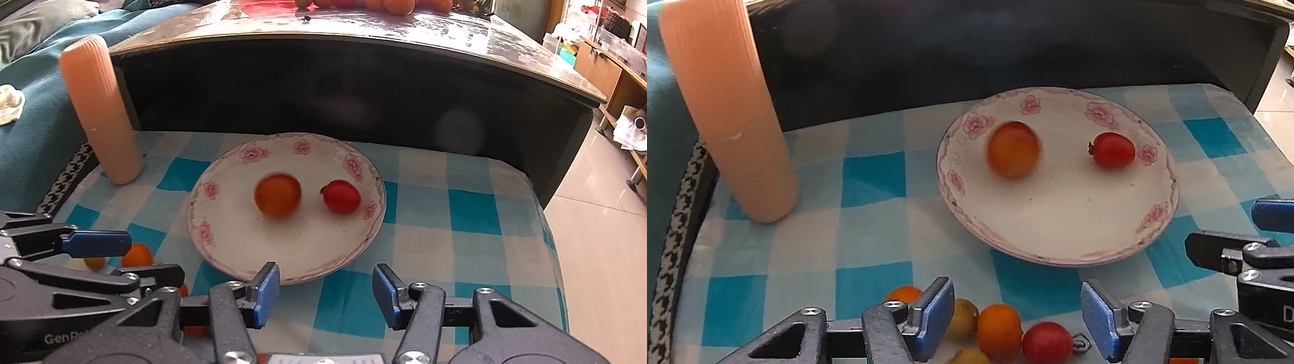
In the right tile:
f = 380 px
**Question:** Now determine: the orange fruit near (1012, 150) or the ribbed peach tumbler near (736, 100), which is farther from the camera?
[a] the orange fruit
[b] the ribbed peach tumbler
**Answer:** a

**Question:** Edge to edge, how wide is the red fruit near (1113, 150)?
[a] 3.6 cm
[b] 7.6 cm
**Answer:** a

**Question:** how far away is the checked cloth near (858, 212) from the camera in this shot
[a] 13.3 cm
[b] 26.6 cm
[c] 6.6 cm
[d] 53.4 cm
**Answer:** b

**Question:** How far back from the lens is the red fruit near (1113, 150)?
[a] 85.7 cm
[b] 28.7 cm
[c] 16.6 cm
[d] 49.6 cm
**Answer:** b

